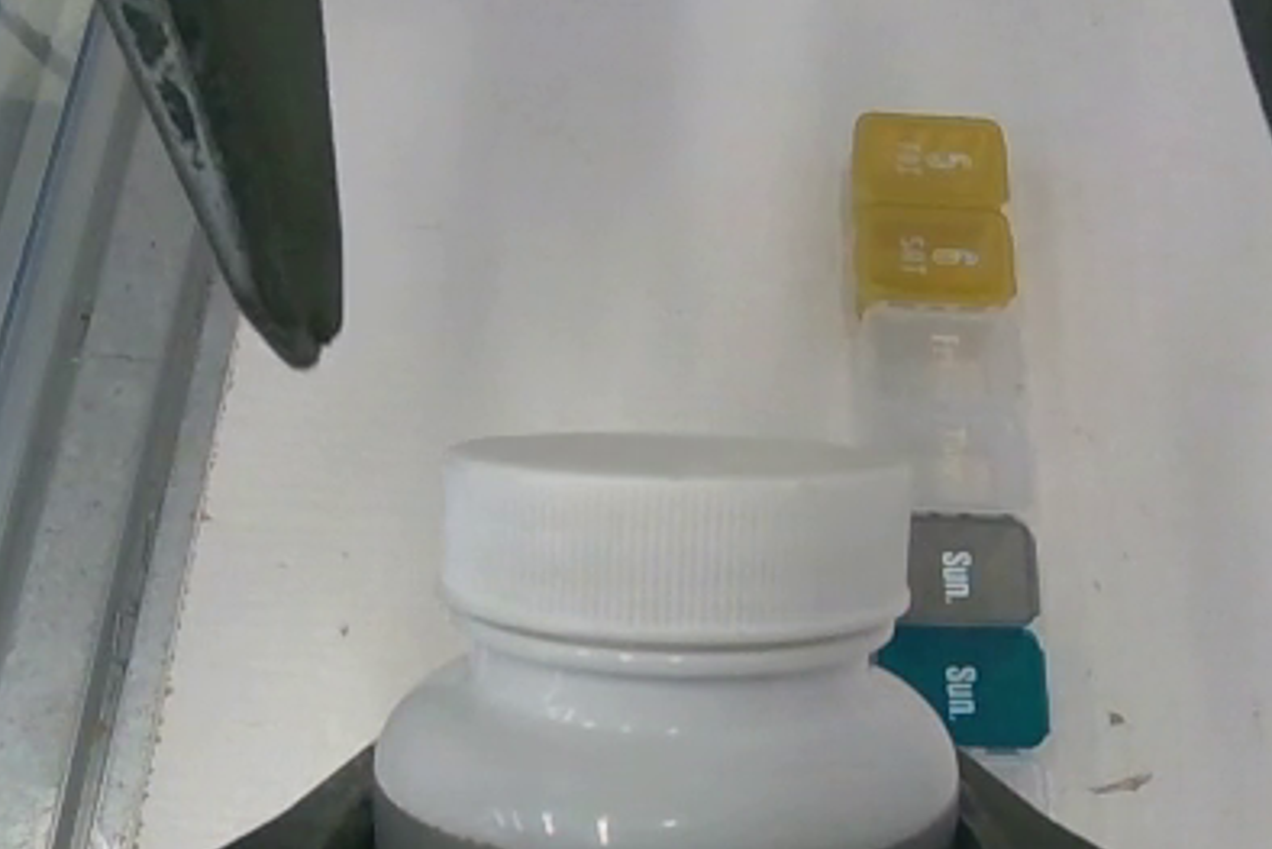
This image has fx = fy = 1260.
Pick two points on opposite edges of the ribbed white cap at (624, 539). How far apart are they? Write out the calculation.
Real size ≈ 3.6 cm
Opposite edges: (447, 535), (905, 546)
Apparent size = √((905 - 447)² + (546 - 535)²) = 458 px
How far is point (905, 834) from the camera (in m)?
0.098
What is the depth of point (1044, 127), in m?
0.366
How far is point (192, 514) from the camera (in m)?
0.316
